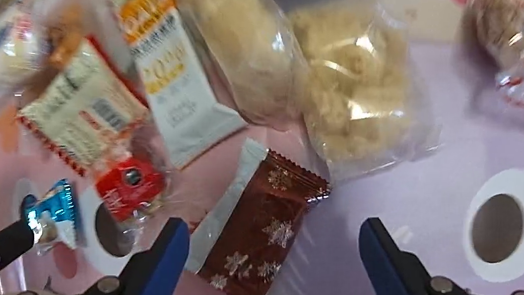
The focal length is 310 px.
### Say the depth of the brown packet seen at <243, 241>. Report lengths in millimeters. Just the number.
151

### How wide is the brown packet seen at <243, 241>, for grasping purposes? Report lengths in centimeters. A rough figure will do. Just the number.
4

